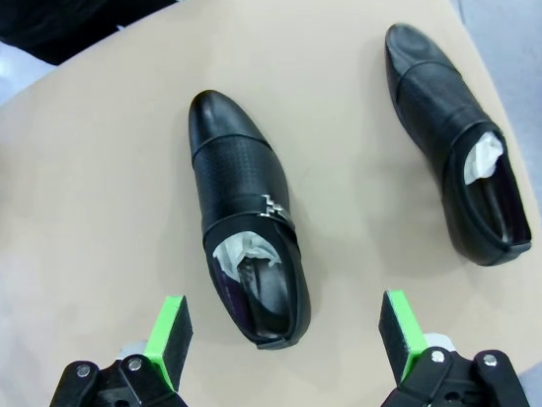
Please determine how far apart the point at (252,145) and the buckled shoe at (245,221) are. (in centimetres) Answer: Approx. 9.0 cm
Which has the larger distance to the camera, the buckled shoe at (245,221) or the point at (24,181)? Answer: The point at (24,181)
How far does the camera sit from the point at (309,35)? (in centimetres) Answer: Approx. 39.0 cm
